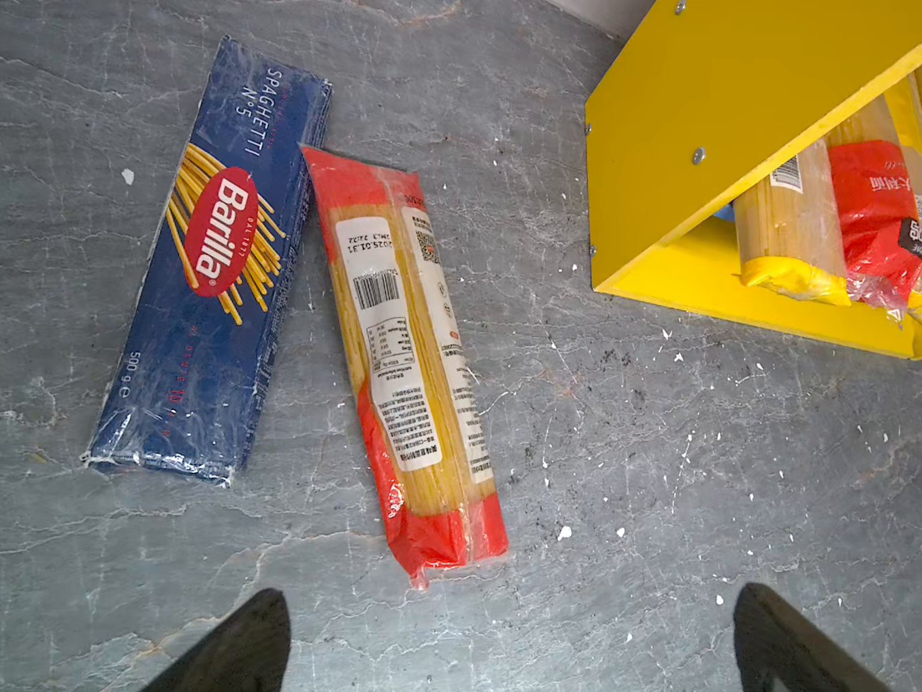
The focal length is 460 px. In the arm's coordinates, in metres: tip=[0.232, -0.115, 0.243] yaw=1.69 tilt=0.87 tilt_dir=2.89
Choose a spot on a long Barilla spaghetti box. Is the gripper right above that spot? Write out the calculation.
Long Barilla spaghetti box: at (216, 266)
Where the gripper would land: (369, 557)
Offset right in the picture ≈ -0.105 m
Offset up in the picture ≈ 0.154 m
Picture right, in the arm's axes = (cos(yaw), sin(yaw)) = (cos(1.69), sin(1.69)) = (-0.119, 0.993)
Picture up, in the arm's axes = (-sin(yaw), cos(yaw)) = (-0.993, -0.119)
Move = offset right × picture right + offset up × picture up = -0.105 × (-0.119, 0.993) + 0.154 × (-0.993, -0.119) = (-0.140, -0.123) m
Target = tip + move = (0.232, -0.115) + (-0.140, -0.123) = (0.092, -0.238) m
Distance to move = √((-0.140)² + (-0.123)²) = 0.186 m
Lined up (within 0.02 m)? 0.186 ≥ 0.02, so no
